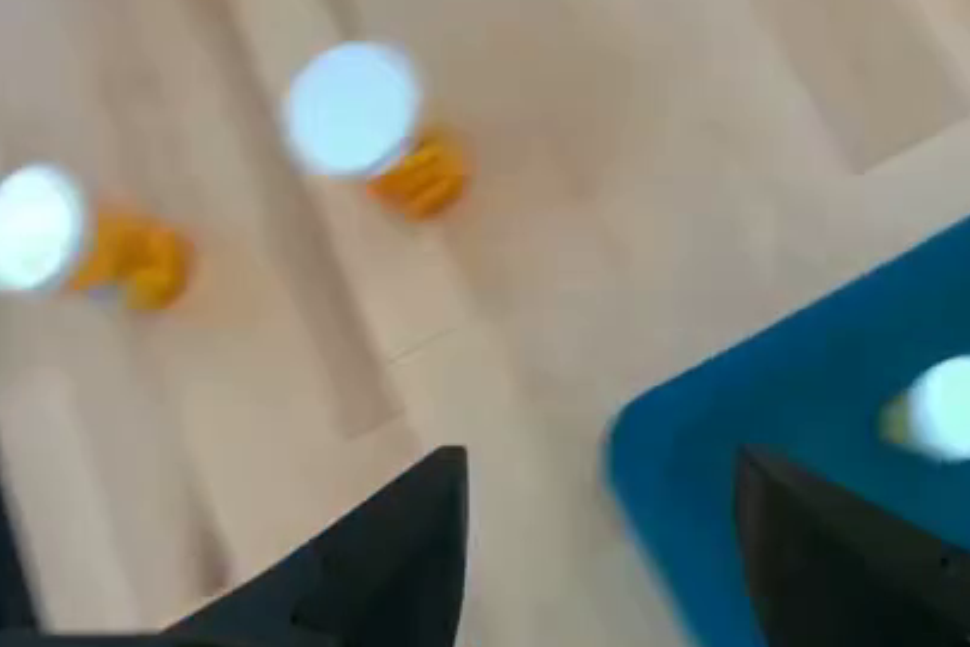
need to line the fingers up with the white cap at (353, 99), which way, left or right? Left.
How far does the hand need to go straight ahead to be even with the white cap at (353, 99)? Give it in inches. A rough figure will do. About 7 inches.
Teleop question: on the wrist feed, do I drive up or down to aim at the white cap at (353, 99)? Up.
